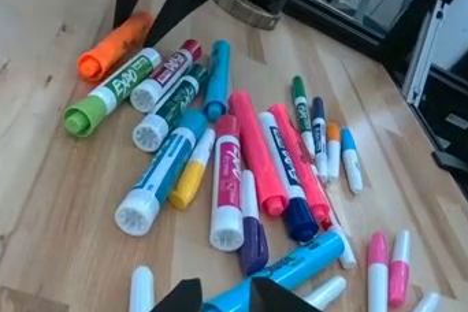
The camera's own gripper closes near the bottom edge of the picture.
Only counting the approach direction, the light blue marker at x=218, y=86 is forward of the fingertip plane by 10.2 in.
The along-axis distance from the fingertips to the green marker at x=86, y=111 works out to 6.3 in.
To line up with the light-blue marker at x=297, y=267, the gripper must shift right.
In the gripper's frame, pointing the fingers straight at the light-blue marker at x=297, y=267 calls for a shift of 1.9 in right and 1.9 in down.
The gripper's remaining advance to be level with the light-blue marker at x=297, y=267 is 4.7 in.
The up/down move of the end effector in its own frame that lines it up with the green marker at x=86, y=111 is 1.1 in up.
